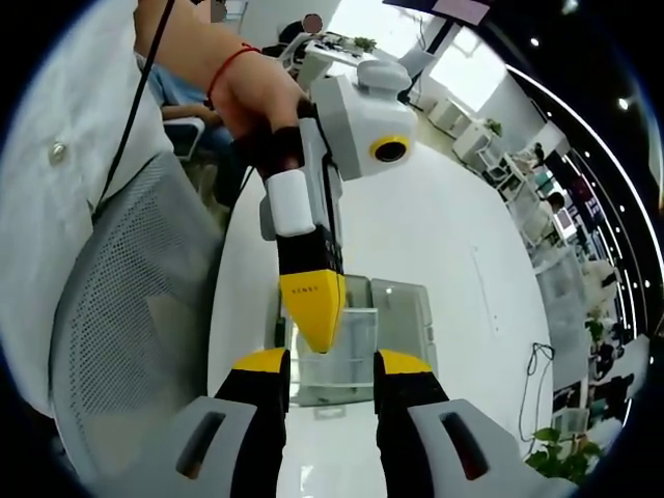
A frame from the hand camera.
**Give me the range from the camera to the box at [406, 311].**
31.4 centimetres

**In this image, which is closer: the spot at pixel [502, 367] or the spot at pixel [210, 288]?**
The spot at pixel [210, 288]

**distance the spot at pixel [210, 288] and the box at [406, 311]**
28.7 centimetres

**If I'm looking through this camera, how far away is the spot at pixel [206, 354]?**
23.1 centimetres

